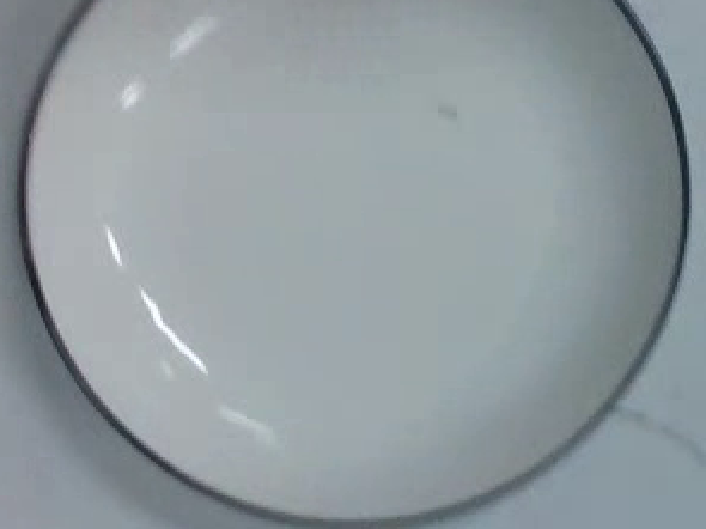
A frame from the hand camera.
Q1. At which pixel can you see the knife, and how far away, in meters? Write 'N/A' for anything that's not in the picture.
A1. N/A

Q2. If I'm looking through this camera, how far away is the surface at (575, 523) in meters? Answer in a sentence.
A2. Looking through the camera, the surface at (575, 523) is about 0.412 meters away.

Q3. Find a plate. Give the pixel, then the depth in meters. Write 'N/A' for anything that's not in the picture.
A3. (348, 199), 0.417 meters

